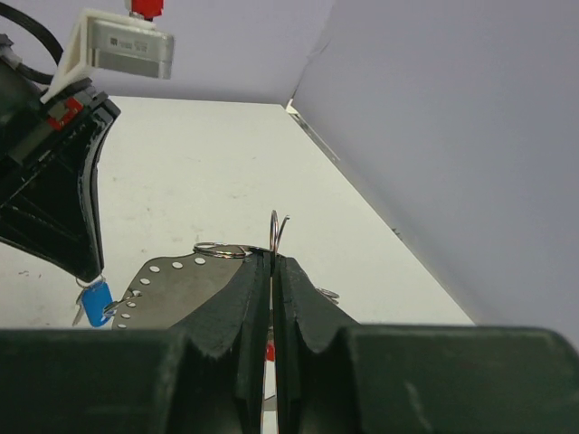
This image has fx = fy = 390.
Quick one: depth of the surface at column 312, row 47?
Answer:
89.2 cm
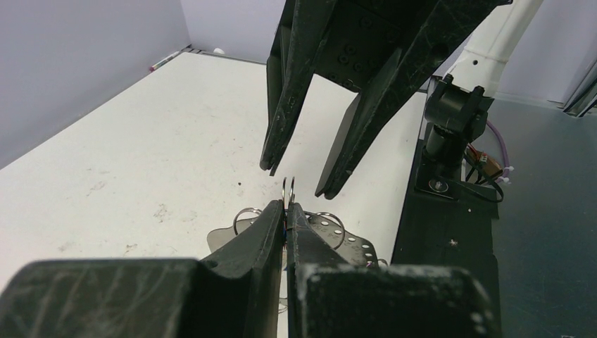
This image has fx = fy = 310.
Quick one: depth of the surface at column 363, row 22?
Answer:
14.9 cm
